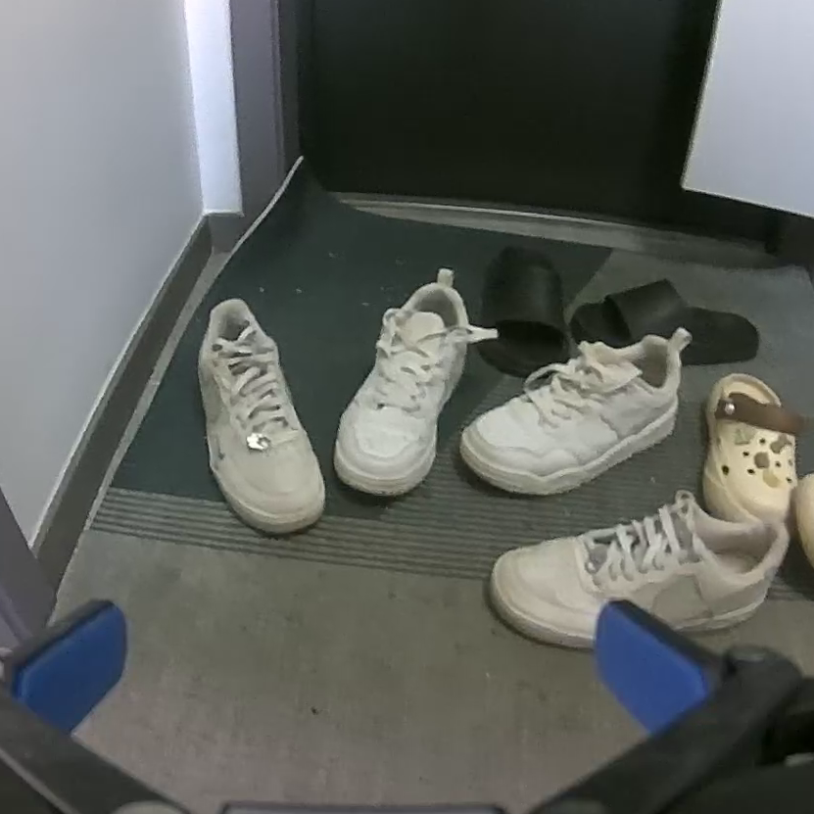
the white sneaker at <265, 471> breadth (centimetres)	9.5
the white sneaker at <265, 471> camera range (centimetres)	70.5
